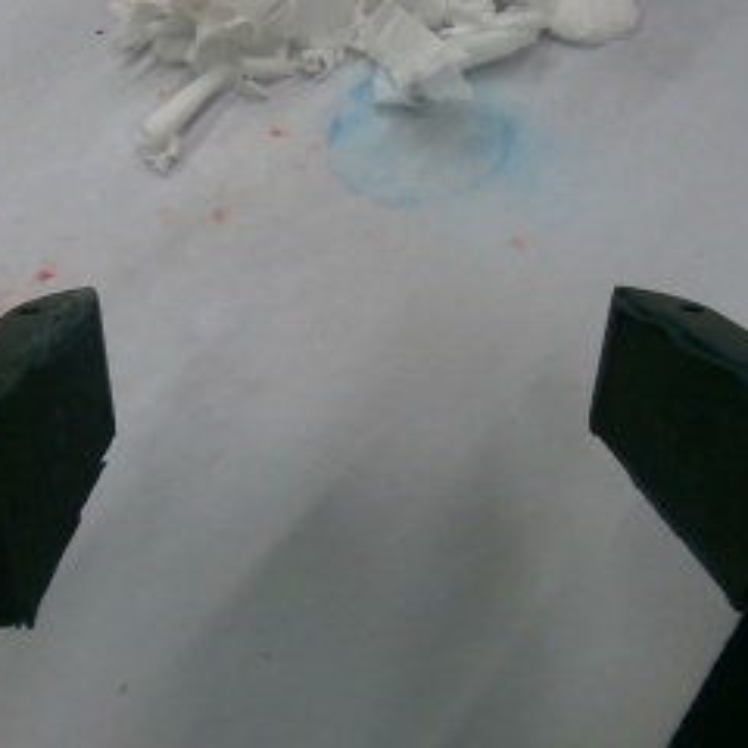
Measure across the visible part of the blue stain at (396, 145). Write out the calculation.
True size ~ 4.6 cm
Edges: (328, 132), (506, 167)
Size in the image = sqrt((506 - 328)**2 + (167 - 132)**2) = 181 px
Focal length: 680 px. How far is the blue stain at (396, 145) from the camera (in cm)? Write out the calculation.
Distance = focal length * true size / size in the image = 680 * 4.6 / 181 = 17.3 cm
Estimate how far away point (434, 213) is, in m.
0.154
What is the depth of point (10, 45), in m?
0.222
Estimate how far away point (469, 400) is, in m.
0.131
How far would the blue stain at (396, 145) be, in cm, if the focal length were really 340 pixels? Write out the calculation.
Distance = focal length * true size / size in the image = 340 * 4.6 / 181 = 8.6 cm
